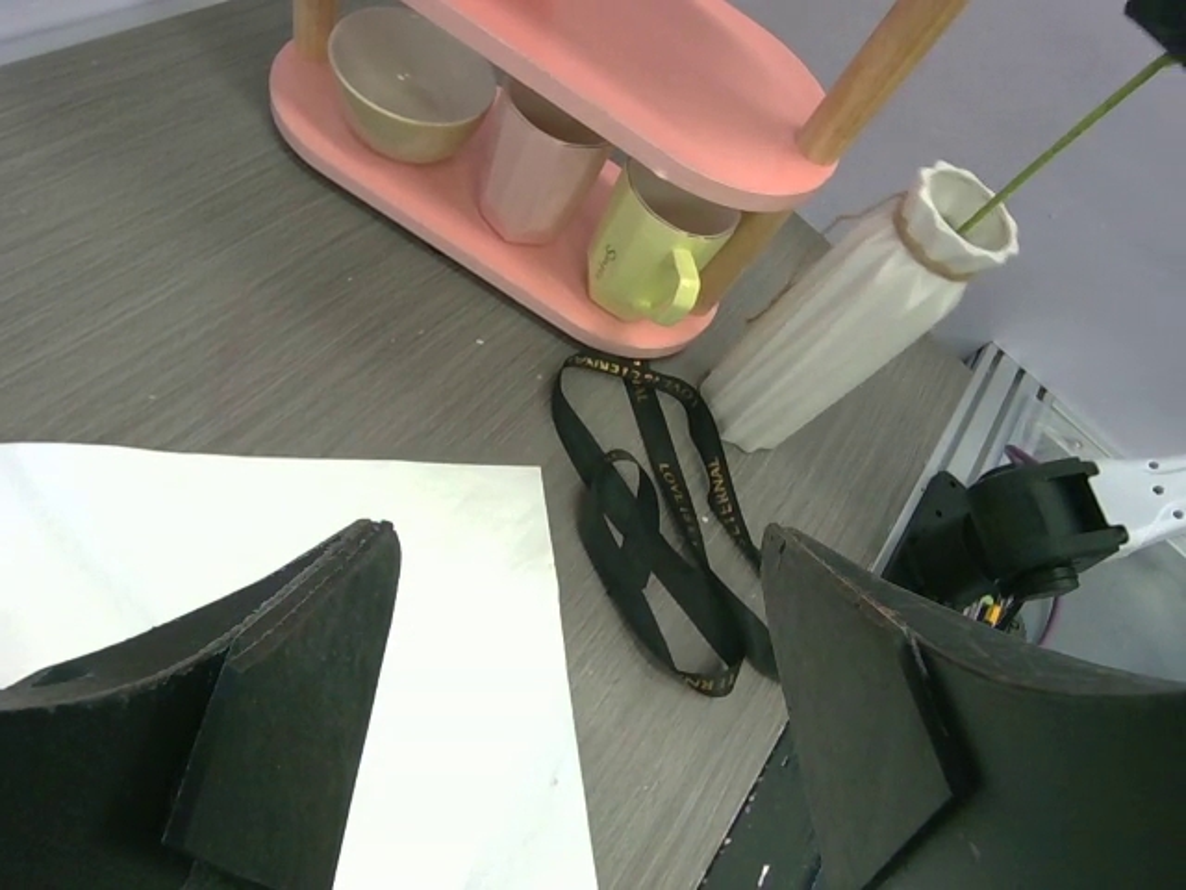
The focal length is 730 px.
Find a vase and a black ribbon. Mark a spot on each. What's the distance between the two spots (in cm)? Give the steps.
Vase: at (899, 269), depth ≈ 41.1 cm
Black ribbon: at (734, 631), depth ≈ 49.5 cm
Gap in the image plane ≈ 23.9 cm
Depth gap = 49.5 - 41.1 = 8.4 cm
Straight-line distance = √(gap in the image plane² + depth gap²) = √(23.9² + 8.4²) = 25.3 cm
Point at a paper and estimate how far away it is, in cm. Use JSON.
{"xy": [125, 538], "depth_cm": 39.3}
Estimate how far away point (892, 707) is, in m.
0.086
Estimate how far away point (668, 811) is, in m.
0.434
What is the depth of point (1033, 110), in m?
0.620
